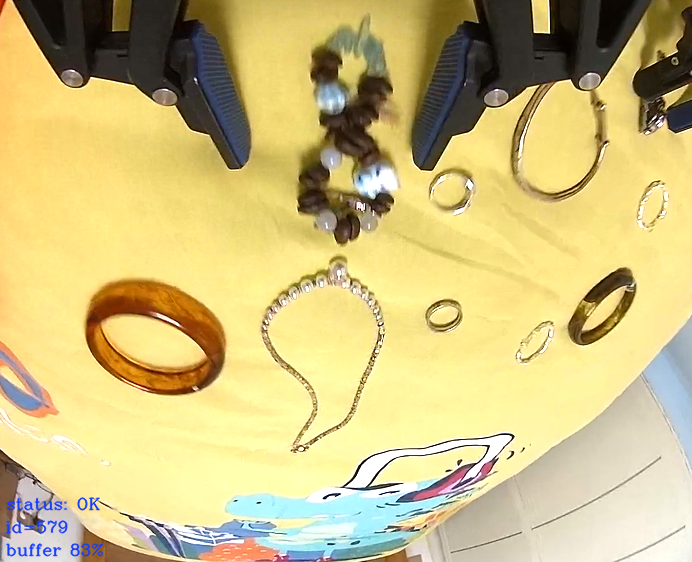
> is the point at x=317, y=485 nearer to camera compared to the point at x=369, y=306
no
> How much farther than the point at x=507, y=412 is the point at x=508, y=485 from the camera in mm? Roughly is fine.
841
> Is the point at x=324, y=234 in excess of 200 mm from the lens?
no
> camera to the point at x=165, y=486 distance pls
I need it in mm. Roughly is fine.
336
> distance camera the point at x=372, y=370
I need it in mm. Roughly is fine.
194
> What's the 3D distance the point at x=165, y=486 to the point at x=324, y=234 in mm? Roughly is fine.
426
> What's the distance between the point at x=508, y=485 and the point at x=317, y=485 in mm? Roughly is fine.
1286
